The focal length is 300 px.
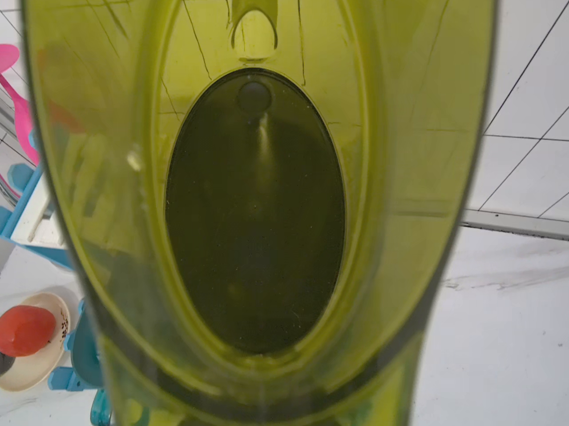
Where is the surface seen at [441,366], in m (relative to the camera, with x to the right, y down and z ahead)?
(0.202, 0.187, 0.394)

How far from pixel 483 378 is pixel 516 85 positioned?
12.52 inches

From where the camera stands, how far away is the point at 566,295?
0.417 m

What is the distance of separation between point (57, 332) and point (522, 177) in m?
0.731

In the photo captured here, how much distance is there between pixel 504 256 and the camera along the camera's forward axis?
0.449m

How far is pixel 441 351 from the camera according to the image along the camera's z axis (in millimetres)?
402

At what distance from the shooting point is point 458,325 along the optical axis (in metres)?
0.414

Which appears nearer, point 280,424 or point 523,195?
point 280,424

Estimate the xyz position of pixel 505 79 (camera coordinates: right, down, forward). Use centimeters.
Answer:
(22.4, -12.6, 33.4)

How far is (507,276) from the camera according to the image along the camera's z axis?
1.433ft

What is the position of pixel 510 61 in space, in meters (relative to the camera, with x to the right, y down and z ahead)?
(0.218, -0.136, 0.319)

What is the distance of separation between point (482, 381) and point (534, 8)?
0.374m

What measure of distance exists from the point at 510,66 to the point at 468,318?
0.285m

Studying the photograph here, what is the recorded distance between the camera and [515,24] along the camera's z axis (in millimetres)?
297

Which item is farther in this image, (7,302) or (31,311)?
(7,302)

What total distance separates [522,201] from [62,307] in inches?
28.59

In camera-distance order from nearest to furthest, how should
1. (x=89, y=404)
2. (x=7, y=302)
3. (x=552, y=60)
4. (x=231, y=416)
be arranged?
(x=231, y=416) < (x=552, y=60) < (x=89, y=404) < (x=7, y=302)

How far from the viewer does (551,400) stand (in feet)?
1.202

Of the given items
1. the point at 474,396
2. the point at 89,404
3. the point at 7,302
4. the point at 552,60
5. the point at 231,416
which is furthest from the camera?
the point at 7,302

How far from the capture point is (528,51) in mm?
308

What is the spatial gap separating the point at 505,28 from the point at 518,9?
1.4 centimetres

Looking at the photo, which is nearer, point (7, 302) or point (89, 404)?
point (89, 404)

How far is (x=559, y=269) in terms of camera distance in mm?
434
